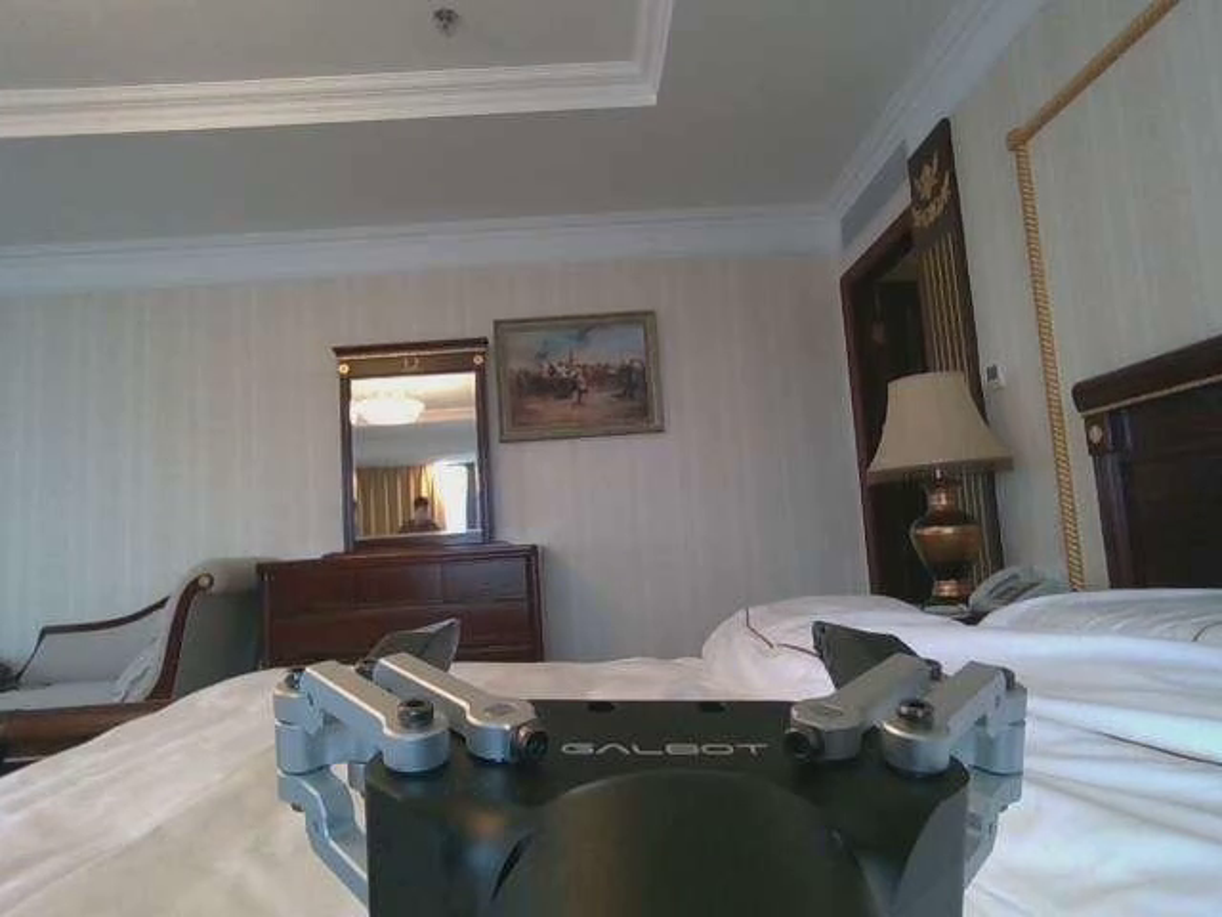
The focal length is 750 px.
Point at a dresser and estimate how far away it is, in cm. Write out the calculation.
Position in the image: (403, 602)
Endpoints: (262, 606), (543, 602)
Size in the image = sqrt((543 - 262)**2 + (606 - 602)**2) = 281 px
Real size ~ 110.8 cm
Depth = focal length * real size / size in the image = 750 * 110.8 / 281 = 295.7 cm
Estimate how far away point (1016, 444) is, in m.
2.191
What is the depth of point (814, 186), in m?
3.389
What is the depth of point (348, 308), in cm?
349.3
